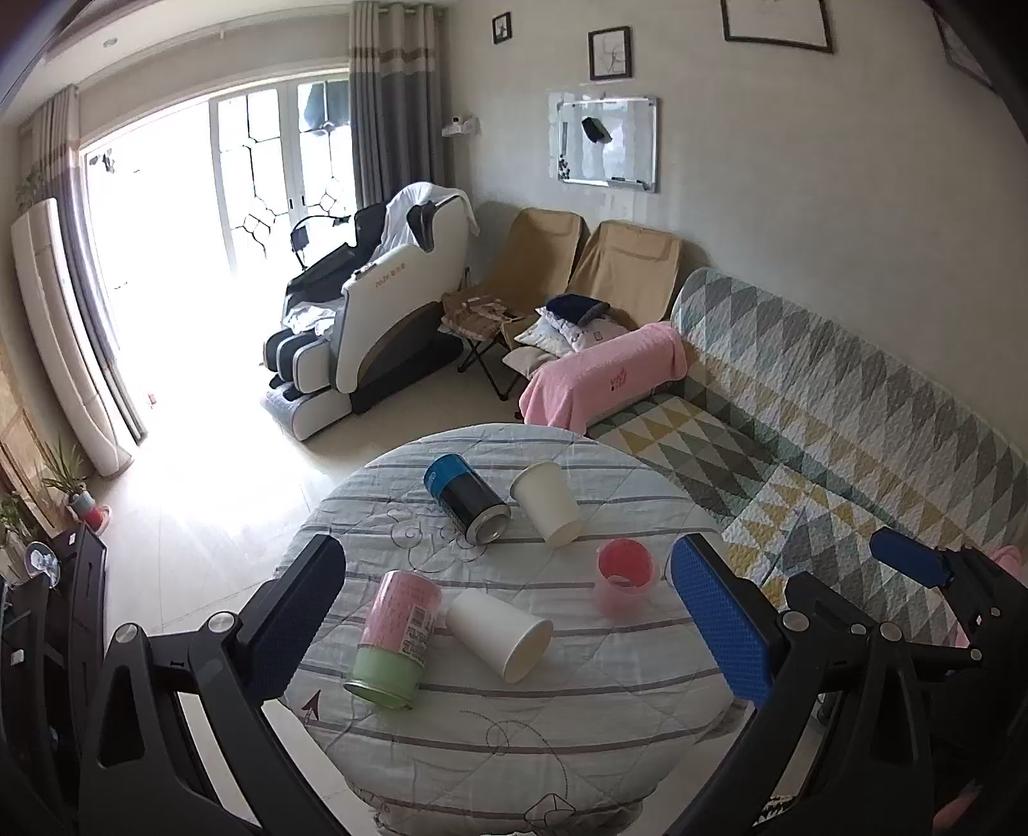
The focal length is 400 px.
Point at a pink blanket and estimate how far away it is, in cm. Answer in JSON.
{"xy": [572, 390], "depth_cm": 106.3}
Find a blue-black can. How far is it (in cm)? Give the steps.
Position in the image: (455, 486)
Edges: (432, 464), (499, 536)
Size in pixels = sqrt((499 - 432)**2 + (536 - 464)**2) = 98 px
True size ~ 12.4 cm
Distance = focal length * true size / size in pixels = 400 * 12.4 / 98 = 50.6 cm
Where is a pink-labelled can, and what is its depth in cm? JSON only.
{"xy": [401, 619], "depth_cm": 32.8}
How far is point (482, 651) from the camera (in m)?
0.32
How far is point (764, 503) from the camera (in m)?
0.92
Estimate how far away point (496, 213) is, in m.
2.27
